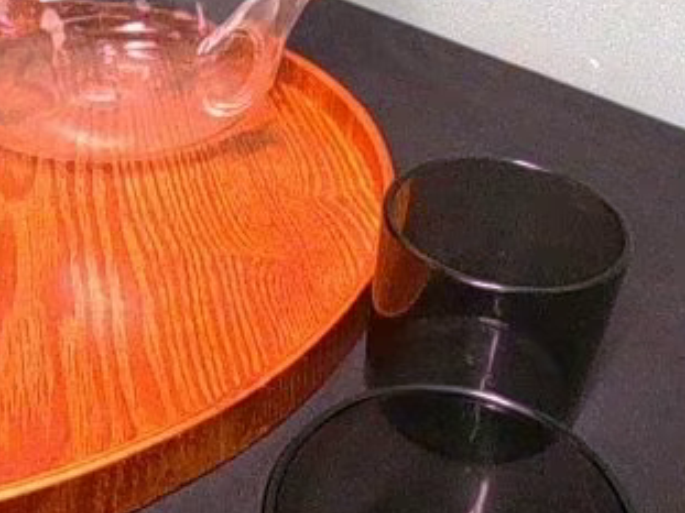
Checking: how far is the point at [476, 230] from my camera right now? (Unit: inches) 10.2 in.
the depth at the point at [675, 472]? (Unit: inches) 9.1 in.
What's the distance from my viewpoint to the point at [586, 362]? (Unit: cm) 22.6 cm.
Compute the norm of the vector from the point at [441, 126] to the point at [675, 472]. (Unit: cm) 21.0 cm.
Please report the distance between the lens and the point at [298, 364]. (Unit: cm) 23.5 cm.
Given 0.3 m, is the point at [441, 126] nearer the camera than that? No.
